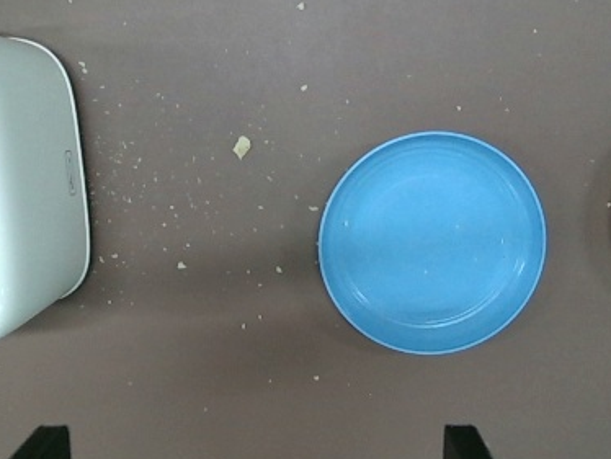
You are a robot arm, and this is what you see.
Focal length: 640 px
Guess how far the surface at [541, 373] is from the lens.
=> 60.5 cm
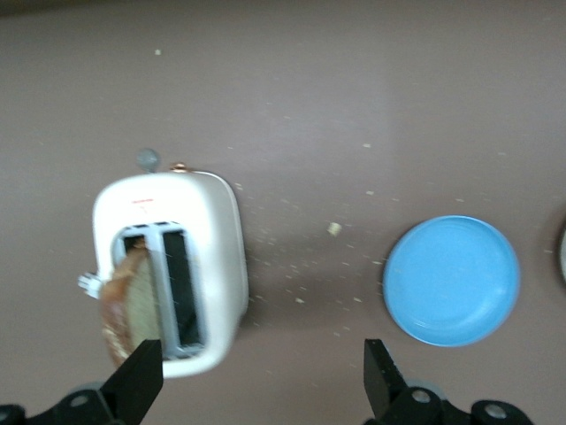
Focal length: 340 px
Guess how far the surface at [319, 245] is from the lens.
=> 52.4 cm
